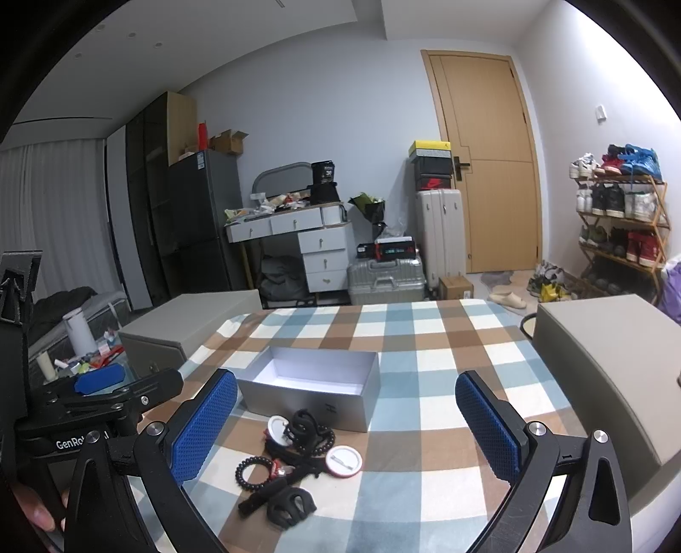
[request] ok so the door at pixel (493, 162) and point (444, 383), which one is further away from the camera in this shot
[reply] The door at pixel (493, 162)
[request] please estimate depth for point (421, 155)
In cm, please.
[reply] 156.0 cm
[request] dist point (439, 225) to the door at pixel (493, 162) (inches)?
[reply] 38.1 in
